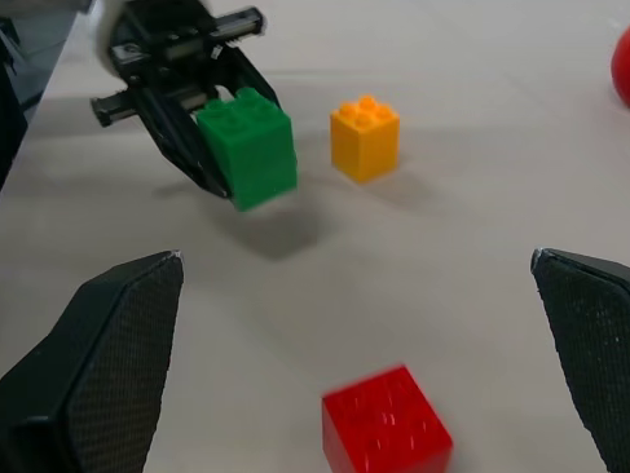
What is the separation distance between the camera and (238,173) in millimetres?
233

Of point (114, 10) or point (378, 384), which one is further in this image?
point (114, 10)

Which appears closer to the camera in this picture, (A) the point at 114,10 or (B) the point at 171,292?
(B) the point at 171,292

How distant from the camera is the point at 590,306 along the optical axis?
0.276 ft

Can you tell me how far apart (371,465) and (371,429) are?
0.01 meters

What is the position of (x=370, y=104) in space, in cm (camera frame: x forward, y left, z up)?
(31.7, -3.5, 8.3)

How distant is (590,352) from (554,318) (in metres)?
0.01

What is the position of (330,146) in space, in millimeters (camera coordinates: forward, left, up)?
(361, -11, 64)

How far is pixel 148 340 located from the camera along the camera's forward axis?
82 mm

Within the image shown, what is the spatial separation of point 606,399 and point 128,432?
7.2cm

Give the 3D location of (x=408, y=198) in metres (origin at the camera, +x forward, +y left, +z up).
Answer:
(0.314, -0.057, 0.024)

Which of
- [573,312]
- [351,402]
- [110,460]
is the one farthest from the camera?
[351,402]

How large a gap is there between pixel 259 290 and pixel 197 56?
12.6 cm

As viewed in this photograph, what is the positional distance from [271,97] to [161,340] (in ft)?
0.66

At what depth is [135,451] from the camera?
75mm

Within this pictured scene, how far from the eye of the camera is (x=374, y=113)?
31.6cm

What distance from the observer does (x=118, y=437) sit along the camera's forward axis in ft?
0.23

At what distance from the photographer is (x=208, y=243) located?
286 millimetres

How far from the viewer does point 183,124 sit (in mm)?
240

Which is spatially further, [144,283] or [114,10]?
[114,10]

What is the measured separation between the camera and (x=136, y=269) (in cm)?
8.5

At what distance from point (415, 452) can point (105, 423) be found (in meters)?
0.12

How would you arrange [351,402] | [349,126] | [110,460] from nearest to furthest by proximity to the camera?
1. [110,460]
2. [351,402]
3. [349,126]
